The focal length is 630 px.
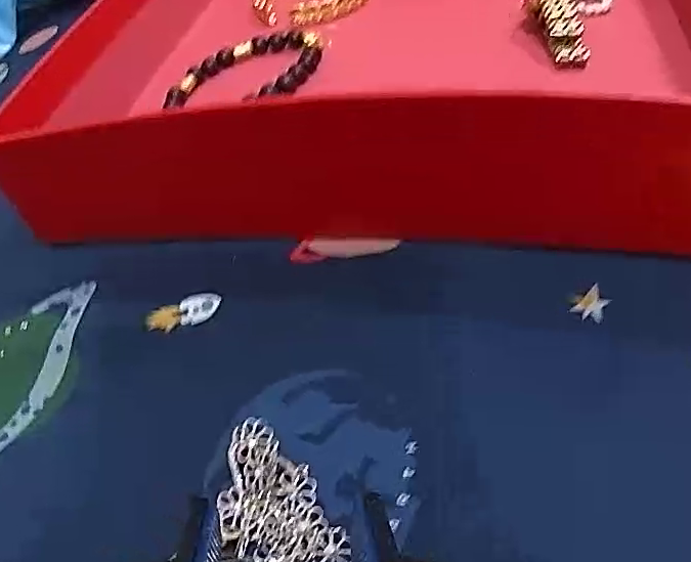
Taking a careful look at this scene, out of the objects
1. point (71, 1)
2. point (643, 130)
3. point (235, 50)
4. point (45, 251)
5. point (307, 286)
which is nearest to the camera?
point (643, 130)

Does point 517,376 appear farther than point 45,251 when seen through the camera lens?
No

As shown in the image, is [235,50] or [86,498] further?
[235,50]

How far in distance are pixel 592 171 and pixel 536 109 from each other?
0.022 m

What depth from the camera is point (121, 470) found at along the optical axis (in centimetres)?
14.6

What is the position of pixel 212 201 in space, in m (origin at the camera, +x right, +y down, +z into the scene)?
(-0.037, -0.023, 0.176)

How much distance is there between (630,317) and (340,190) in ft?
0.263

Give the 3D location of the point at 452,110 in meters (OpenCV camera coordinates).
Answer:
(0.024, -0.038, 0.136)

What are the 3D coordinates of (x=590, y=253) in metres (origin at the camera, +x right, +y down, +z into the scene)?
(0.065, -0.009, 0.160)

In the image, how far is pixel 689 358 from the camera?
0.444ft

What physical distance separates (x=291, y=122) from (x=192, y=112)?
25 millimetres

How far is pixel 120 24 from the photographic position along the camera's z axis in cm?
24.5

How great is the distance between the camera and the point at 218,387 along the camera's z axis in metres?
0.156

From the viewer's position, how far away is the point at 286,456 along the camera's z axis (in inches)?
5.52

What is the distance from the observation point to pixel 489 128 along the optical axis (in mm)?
138

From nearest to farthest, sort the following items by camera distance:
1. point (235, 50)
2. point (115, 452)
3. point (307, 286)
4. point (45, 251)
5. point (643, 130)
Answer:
point (643, 130), point (115, 452), point (307, 286), point (45, 251), point (235, 50)

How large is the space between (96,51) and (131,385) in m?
0.148

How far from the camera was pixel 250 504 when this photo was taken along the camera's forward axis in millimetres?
134

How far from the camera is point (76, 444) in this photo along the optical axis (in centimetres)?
15.3

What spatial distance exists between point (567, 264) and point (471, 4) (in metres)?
0.155

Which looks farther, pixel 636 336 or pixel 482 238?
pixel 482 238

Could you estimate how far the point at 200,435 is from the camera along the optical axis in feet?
0.485

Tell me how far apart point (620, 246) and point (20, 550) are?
174 mm
